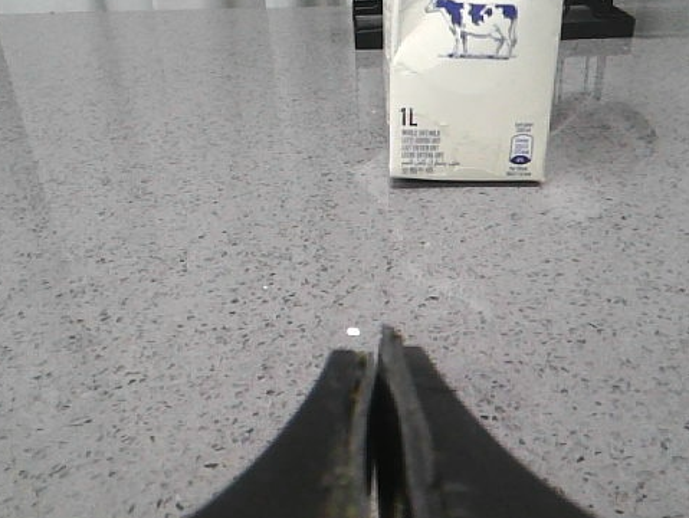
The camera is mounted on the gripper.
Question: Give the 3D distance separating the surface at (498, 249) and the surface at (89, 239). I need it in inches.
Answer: ~7 in

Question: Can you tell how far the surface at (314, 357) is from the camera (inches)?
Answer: 9 in from the camera.

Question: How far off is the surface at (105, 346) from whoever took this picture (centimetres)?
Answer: 24 cm.

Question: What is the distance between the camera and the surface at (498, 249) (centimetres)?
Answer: The surface at (498, 249) sits about 28 cm away.

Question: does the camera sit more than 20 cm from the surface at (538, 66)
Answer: yes

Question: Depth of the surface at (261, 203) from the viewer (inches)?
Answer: 13 in or so.

